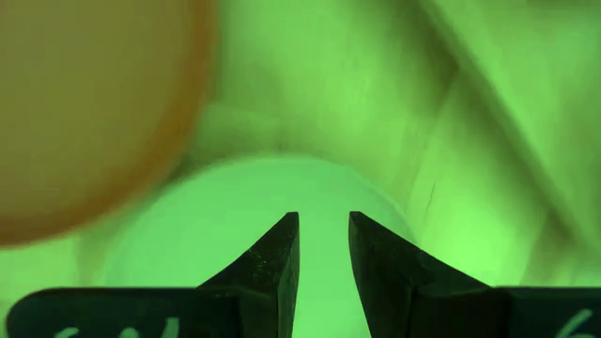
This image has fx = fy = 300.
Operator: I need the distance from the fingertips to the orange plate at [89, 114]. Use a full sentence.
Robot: The orange plate at [89, 114] is located 12.2 centimeters from the end effector's fingertips.
